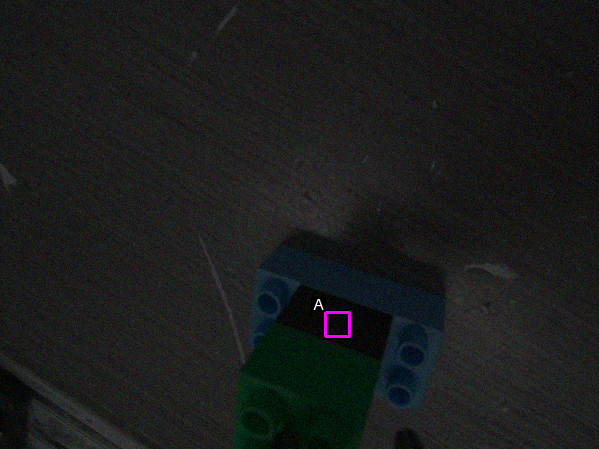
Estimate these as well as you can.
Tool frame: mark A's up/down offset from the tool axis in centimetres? Mark A is 1.5 centimeters up.
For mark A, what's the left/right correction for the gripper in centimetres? From here, 0.6 centimeters left.
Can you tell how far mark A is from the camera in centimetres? Roughly 11.1 centimeters.
